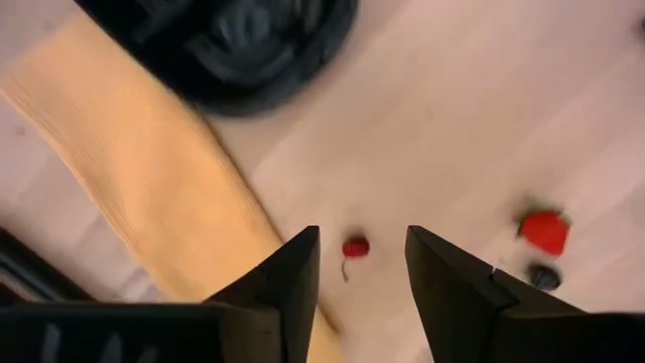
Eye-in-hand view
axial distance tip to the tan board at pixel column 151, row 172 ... 145 millimetres
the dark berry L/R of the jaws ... Right
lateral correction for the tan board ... Left
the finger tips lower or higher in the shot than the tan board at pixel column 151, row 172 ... Lower
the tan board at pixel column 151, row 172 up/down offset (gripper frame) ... Down by 23 millimetres
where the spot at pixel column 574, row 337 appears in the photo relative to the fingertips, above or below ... Below
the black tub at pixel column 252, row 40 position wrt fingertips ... Left by 66 millimetres / up by 74 millimetres / forward by 171 millimetres
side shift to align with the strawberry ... Right by 168 millimetres
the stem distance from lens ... 291 millimetres
